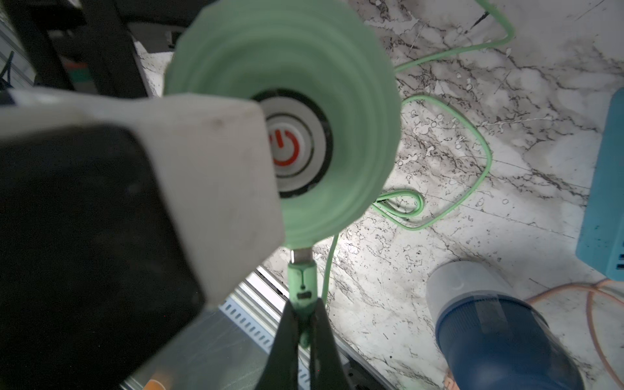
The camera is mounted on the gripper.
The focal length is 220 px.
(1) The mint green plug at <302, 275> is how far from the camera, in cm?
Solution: roughly 8.1 centimetres
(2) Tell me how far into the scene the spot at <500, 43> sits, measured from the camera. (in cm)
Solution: roughly 19.3 centimetres
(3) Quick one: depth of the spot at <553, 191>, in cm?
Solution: roughly 21.7 centimetres
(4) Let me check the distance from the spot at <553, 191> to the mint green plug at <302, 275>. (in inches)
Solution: roughly 11.2 inches
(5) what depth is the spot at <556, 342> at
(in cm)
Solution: roughly 17.0 centimetres
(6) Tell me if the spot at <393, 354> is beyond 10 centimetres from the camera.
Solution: yes
